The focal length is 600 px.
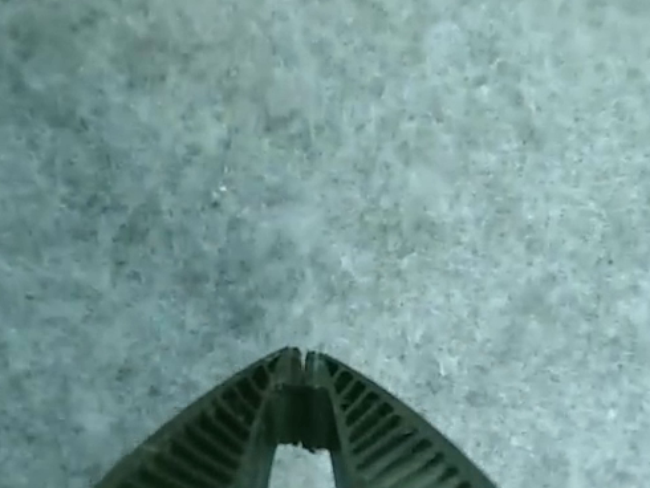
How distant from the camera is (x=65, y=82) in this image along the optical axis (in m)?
0.137

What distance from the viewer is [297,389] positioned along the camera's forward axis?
114 millimetres

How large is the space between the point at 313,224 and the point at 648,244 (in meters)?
0.083

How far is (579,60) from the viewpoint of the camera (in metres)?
0.150

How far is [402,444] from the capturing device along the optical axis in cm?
9.4

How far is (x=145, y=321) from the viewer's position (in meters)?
0.134

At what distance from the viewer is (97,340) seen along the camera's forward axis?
0.132 meters

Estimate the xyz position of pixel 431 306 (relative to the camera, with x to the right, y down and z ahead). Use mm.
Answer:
(25, 15, 139)

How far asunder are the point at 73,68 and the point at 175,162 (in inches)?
1.22

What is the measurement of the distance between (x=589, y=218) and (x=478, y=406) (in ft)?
0.175

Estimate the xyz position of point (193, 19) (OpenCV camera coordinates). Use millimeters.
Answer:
(-31, -52, 142)

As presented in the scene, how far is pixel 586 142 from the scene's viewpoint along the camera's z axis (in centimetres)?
14.7

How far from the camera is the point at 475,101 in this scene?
14.6 centimetres

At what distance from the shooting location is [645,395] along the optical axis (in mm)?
142

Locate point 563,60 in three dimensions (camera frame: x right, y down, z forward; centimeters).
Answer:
(5.9, -4.6, 14.9)

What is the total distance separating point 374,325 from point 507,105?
0.207ft

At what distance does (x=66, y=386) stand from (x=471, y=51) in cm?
12.2

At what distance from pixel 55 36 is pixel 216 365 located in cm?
8.3
